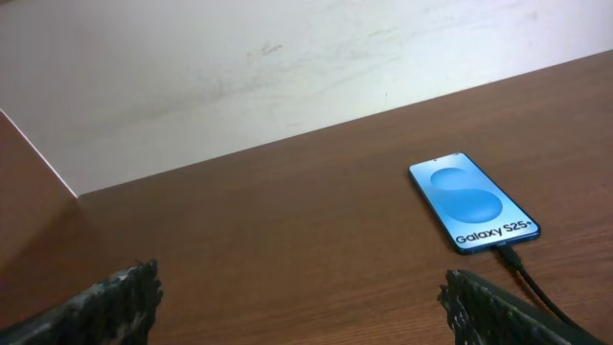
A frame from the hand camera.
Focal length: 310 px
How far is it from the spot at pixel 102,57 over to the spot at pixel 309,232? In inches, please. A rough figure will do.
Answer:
20 inches
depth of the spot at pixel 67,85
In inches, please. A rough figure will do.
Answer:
23 inches
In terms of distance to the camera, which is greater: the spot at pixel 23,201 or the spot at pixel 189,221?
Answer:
the spot at pixel 23,201
